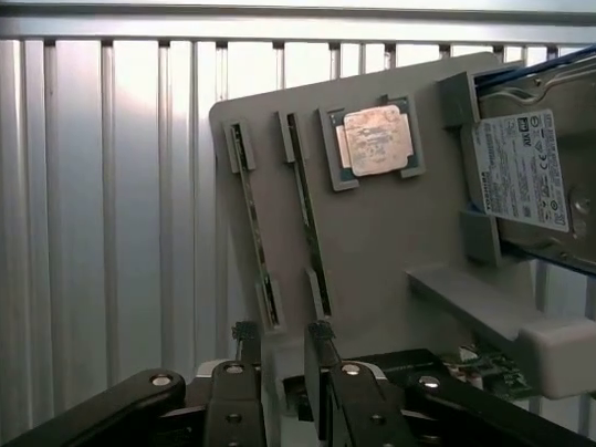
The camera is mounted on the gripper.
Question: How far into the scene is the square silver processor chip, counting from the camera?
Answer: It's 11.4 in away.

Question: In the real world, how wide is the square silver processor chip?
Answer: 1.7 in, roughly.

